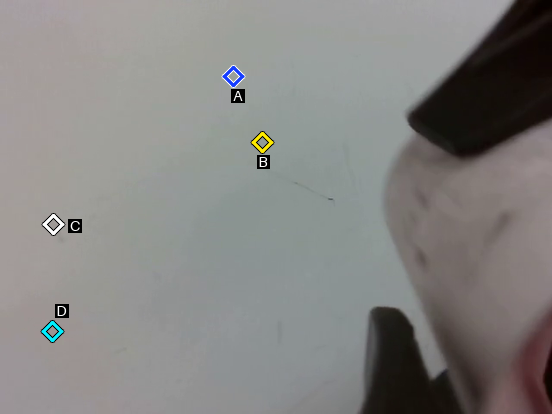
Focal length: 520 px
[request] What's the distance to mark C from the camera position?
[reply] approx. 39.1 cm
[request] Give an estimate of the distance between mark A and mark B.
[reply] approx. 5.8 cm
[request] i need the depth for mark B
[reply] approx. 43.6 cm
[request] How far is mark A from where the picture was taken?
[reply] approx. 41.8 cm
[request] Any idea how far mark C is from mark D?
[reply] approx. 8.2 cm
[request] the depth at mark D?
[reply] approx. 40.1 cm
